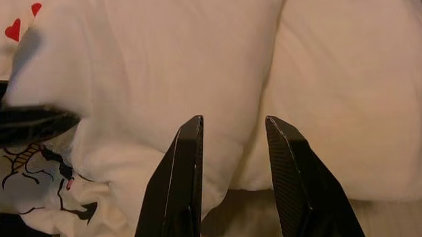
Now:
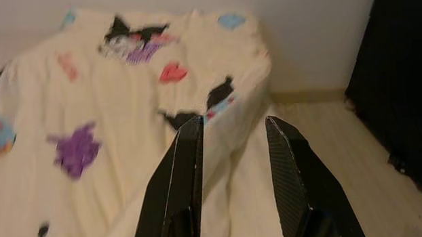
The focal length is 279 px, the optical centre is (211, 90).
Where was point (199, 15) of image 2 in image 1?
out of view
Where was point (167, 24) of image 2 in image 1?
out of view
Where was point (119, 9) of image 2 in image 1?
out of view
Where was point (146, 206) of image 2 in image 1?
on the gripper
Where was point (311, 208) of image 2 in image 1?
on the gripper
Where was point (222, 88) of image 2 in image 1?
out of view
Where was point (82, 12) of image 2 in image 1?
out of view
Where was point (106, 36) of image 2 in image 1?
out of view
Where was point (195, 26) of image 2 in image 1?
out of view
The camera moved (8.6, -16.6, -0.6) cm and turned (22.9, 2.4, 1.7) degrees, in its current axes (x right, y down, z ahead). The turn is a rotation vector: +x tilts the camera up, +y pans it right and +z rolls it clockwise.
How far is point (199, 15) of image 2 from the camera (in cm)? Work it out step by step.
Match in image 1: out of view, so can't triangulate
Depth ≈ 91.1 cm
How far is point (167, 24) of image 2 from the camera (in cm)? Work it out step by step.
Match in image 1: out of view, so can't triangulate
Depth ≈ 88.0 cm
